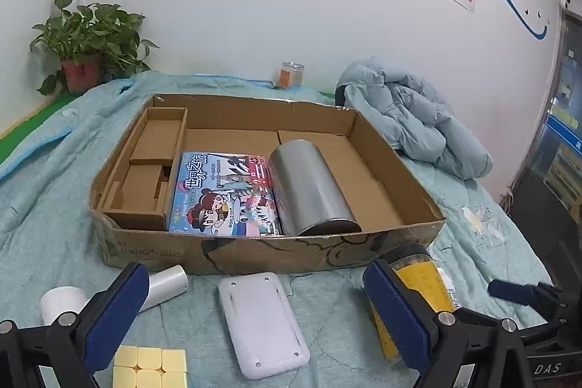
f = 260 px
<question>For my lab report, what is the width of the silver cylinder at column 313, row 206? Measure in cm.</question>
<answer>7.8</answer>
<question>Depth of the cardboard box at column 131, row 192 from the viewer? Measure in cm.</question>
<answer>31.7</answer>
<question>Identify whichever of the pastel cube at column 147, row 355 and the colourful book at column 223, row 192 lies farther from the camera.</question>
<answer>colourful book</answer>
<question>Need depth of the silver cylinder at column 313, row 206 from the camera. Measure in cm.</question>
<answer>27.2</answer>
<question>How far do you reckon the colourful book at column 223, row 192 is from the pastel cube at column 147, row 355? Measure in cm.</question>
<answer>22.2</answer>
